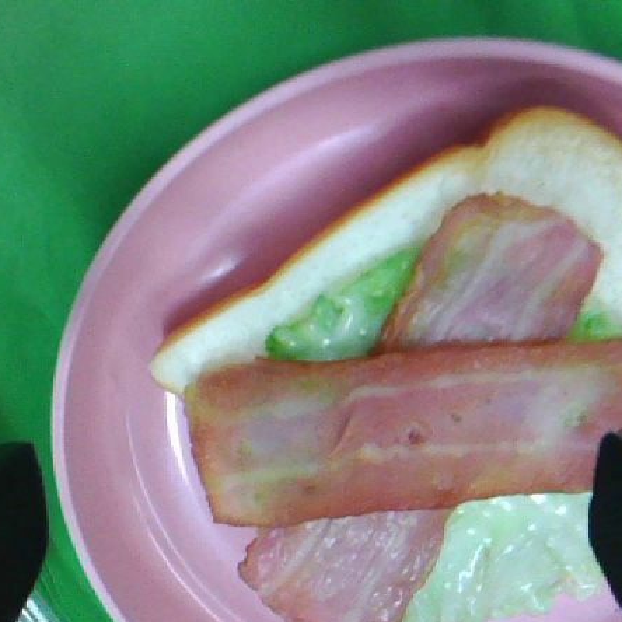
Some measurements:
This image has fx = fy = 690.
Of the left or right border of the picture, which does the bacon strip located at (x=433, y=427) sit away from?
Left
For a narrow frame that holds only half the photo, right or left, which half should go in so the bacon strip is excluded?
Left
